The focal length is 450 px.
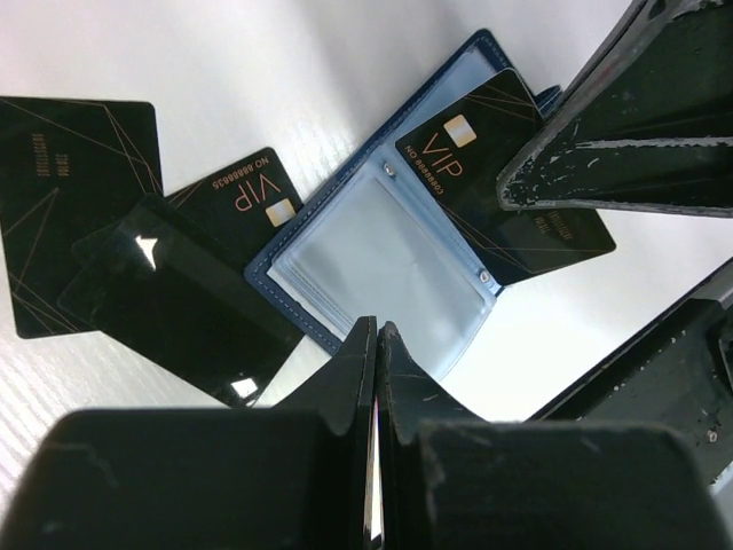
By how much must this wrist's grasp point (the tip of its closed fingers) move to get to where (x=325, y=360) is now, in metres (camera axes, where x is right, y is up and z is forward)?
(-0.022, -0.019, 0.054)

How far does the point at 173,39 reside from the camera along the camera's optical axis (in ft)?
0.551

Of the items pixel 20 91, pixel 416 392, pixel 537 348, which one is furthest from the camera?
pixel 537 348

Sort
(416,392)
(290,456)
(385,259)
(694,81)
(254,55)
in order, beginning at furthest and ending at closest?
1. (385,259)
2. (254,55)
3. (694,81)
4. (416,392)
5. (290,456)

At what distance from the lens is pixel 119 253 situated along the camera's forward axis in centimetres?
16.8

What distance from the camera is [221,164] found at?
0.586 feet

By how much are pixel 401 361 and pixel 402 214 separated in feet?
0.362

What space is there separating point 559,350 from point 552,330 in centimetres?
1.3

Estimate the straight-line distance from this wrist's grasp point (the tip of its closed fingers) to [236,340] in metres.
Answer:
0.069

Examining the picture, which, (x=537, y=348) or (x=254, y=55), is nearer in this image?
(x=254, y=55)

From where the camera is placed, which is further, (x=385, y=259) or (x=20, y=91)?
(x=385, y=259)

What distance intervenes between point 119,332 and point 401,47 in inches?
6.68

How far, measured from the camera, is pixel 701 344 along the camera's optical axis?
0.298m

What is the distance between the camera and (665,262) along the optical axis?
0.924 feet

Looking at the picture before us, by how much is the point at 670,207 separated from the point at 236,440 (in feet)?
0.508

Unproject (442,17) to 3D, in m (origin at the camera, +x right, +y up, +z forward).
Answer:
(0.033, 0.120, 0.207)

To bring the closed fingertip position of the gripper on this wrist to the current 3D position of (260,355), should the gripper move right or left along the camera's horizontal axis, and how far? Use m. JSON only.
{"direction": "left", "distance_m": 0.049}

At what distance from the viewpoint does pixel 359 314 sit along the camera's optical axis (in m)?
0.205

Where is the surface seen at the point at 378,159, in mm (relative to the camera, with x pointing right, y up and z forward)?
(3, 52, 200)

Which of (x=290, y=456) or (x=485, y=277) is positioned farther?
(x=485, y=277)

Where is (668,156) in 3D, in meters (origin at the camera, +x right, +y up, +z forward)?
(0.094, 0.038, 0.140)

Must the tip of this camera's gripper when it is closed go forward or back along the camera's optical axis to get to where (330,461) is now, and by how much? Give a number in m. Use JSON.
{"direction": "back", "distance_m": 0.106}

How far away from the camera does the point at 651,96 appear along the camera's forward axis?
13.1 centimetres

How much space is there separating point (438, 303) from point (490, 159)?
0.075 metres

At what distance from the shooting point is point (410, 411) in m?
0.076

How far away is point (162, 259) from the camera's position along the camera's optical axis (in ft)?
0.569

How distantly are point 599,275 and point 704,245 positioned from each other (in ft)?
0.315
